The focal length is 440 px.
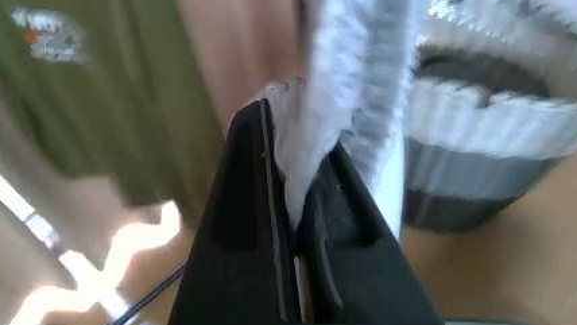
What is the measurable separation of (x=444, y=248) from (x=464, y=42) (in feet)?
1.605

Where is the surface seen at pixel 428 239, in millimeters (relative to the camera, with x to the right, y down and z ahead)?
(333, 184, 1120)

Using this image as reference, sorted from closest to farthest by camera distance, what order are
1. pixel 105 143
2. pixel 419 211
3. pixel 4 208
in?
pixel 105 143
pixel 4 208
pixel 419 211

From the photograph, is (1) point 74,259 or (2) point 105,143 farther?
(1) point 74,259

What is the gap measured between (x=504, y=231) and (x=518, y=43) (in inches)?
17.43

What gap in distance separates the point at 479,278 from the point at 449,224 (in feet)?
0.432

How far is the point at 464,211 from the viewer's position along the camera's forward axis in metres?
1.015

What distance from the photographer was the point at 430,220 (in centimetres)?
108.5

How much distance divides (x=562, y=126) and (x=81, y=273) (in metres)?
1.055

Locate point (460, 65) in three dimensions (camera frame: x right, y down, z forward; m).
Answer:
(0.408, -0.237, 1.086)

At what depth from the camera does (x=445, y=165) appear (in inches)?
35.72

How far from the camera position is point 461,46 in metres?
1.052

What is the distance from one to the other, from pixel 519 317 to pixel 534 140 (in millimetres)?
434

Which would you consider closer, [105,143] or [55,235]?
[105,143]

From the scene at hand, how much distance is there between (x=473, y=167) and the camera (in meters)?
0.899

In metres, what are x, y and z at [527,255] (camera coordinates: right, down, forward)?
(0.544, 0.211, 1.080)

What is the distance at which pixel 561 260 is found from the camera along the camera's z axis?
106.9 centimetres

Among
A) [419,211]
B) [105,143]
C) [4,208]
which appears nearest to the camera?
[105,143]

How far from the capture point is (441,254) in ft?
3.587

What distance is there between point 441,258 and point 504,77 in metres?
0.448

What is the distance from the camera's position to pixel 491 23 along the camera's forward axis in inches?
39.02

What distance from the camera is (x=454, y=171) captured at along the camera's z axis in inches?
36.36
